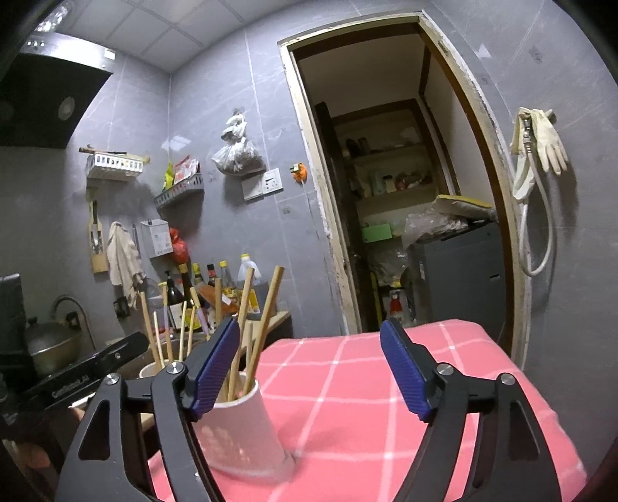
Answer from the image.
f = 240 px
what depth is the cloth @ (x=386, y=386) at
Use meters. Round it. Roughly 0.30m.
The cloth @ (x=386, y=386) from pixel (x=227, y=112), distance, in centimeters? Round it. About 117cm apart.
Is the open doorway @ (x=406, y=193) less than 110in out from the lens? Yep.
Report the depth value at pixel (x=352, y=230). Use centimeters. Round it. 156cm.
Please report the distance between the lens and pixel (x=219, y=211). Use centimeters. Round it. Estimated at 97cm.
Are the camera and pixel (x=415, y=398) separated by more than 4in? Nope.
